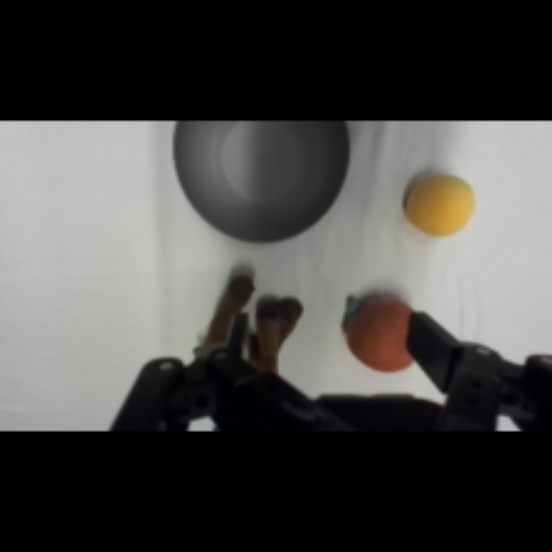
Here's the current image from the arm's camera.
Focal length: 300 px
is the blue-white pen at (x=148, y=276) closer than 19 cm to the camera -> The camera can't see the blue-white pen from here.
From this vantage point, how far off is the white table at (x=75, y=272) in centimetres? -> That's 39.1 cm.
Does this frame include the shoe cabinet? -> no
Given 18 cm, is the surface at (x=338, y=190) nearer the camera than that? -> no
